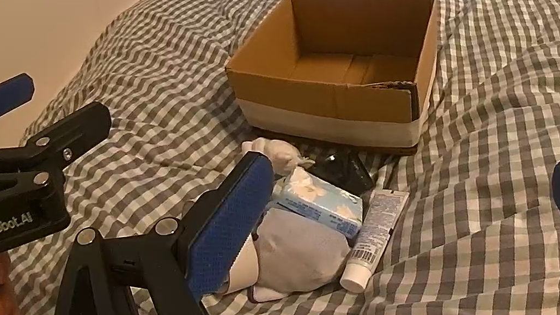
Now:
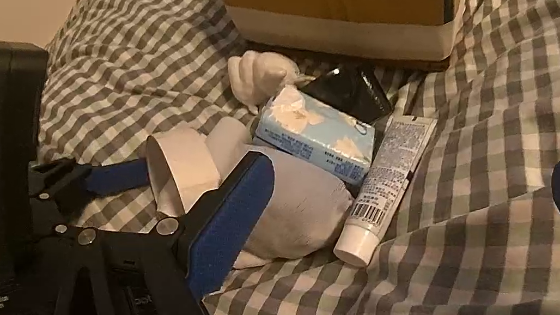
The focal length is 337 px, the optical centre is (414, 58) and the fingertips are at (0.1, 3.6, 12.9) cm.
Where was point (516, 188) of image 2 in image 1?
[462, 233]
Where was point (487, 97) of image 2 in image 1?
[444, 175]
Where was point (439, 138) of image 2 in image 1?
[411, 205]
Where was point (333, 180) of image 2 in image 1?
[336, 233]
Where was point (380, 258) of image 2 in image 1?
[373, 284]
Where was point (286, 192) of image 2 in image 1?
[302, 240]
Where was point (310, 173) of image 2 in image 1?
[319, 229]
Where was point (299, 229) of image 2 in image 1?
[313, 266]
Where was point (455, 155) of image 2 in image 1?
[422, 215]
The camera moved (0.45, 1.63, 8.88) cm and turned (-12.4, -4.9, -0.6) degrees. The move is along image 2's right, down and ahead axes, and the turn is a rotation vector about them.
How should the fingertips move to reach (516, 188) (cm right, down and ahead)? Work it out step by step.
Match in image 1: (462, 233)
Lens distortion: too large to triangulate
Estimated depth ~ 14.5 cm
Right of the camera ~ 4.8 cm
Down from the camera ~ 6.1 cm
Offset = (right, down, depth) - fingertips = (4.8, 6.1, 14.5) - (0.1, 3.6, 12.9) = (4.7, 2.5, 1.6) cm
If I closed now, would that point be between the fingertips? no
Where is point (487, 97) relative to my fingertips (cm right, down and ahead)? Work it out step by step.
Match in image 1: (444, 175)
Lens distortion: small
Without the rotation = (444, 175) rotated by (12.4, 4.9, 0.6) degrees = (470, 99)
Shift in x = 470 - 487 = -17 px
Pixels from centre = 470 - 414 = 56 px
Depth = (focal length * move right - pixels from centre * move ahead) / shift = (337 * 0.45 - 56 * 8.88) / (-17) = (151.65 - 497.28) / (-17) = -345.63 / (-17) = 20.3 cm
Right of the camera = (x - centre x) * depth / focal length = (487 - 414) * 20.3 / 337 = 4.4 cm
Down from the camera = (y - centre y) * depth / focal length = (97 - 58) * 20.3 / 337 = 2.3 cm
Offset = (right, down, depth) - fingertips = (4.4, 2.3, 20.3) - (0.1, 3.6, 12.9) = (4.3, -1.3, 7.4) cm
If I closed now, would that point be between the fingertips? no
